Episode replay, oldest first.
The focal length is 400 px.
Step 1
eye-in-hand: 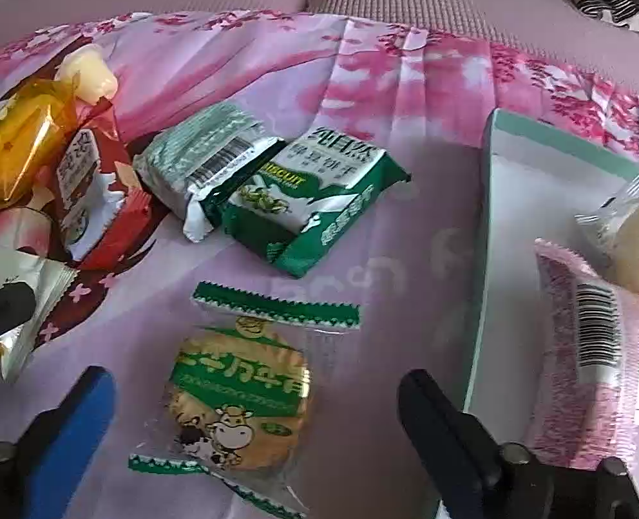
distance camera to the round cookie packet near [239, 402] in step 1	119 millimeters
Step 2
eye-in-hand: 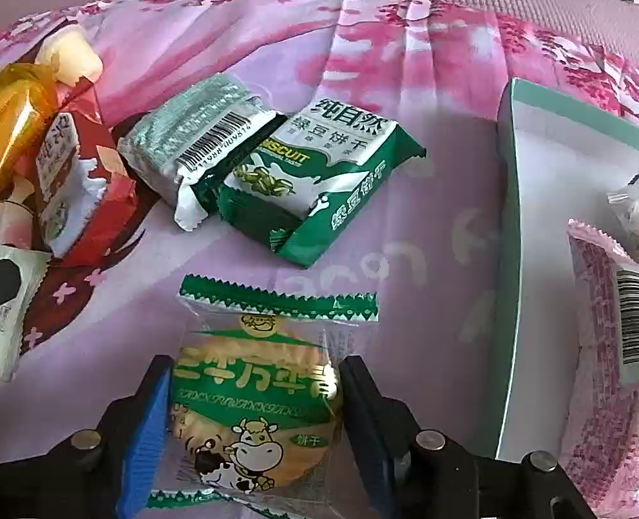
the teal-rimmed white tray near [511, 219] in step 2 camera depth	135 millimeters
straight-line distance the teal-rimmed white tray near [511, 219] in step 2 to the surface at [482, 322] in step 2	39 millimeters
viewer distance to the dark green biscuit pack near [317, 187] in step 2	135 millimeters
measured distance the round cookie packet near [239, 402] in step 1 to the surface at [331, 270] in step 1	71 millimeters
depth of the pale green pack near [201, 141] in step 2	150 millimeters
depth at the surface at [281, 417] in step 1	118 millimeters
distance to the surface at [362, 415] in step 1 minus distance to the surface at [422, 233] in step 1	-44 millimeters
